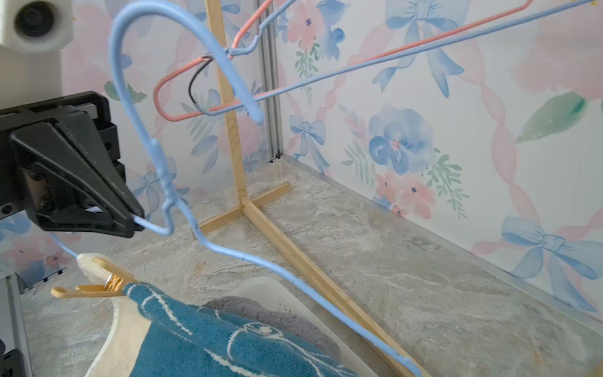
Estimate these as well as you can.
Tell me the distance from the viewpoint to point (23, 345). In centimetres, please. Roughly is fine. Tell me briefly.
In this image, the depth of point (23, 345) is roughly 49 cm.

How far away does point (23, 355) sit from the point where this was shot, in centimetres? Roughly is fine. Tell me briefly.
In camera coordinates, point (23, 355) has a depth of 47 cm.

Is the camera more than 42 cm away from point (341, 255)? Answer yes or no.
Yes

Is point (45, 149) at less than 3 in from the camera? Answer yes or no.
No

